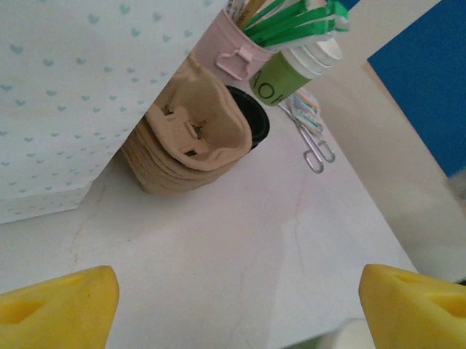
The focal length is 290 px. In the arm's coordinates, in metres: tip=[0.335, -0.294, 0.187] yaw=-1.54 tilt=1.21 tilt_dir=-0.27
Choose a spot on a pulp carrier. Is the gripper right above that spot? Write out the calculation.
Pulp carrier: pixel (191, 134)
Spot straight below the gripper: (92, 340)
Offset right in the image ~ 0.028 m
Offset up in the image ~ 0.173 m
Image right, in the arm's axes = (cos(yaw), sin(yaw)) = (cos(-1.54), sin(-1.54)) = (0.031, -1.000)
Image up, in the arm's axes = (-sin(yaw), cos(yaw)) = (1.000, 0.031)
Move = offset right * image right + offset up * image up = 0.028 * (0.031, -1.000) + 0.173 * (1.000, 0.031) = (0.174, -0.023) m
Goal = tip + move = (0.335, -0.294) + (0.174, -0.023) = (0.509, -0.317) m
Distance to move = sqrt(0.174**2 + (-0.023)**2) = 0.176 m
Lined up (within 0.02 m)? 0.176 >= 0.02, so no
